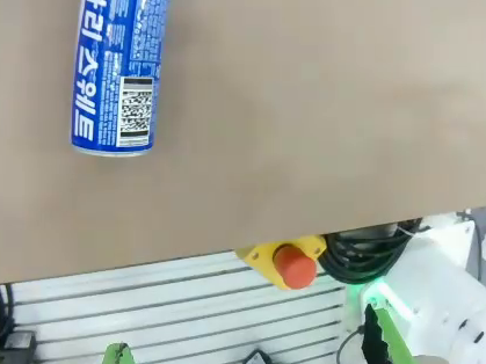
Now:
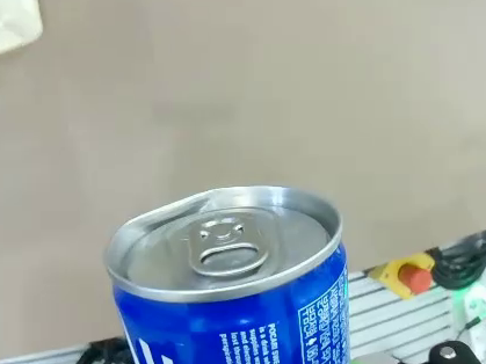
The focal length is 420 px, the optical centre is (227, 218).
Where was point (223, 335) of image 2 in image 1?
moved
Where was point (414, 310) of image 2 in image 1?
[295, 298]
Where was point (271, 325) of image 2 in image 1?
moved
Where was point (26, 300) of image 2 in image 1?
out of view
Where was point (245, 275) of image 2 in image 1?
moved
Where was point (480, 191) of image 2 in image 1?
[416, 169]
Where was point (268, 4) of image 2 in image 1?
out of view
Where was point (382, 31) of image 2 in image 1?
out of view
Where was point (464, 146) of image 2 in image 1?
[407, 100]
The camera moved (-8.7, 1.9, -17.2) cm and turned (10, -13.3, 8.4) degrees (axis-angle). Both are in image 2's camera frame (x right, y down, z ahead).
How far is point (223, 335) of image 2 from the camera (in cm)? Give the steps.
Same point in image 1: it moved, so can't triangulate
Estimated depth ≈ 8.2 cm
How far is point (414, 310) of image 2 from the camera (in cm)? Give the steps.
Same point in image 1: (295, 298)
Lens distortion: too large to triangulate
Estimated depth ≈ 66.5 cm
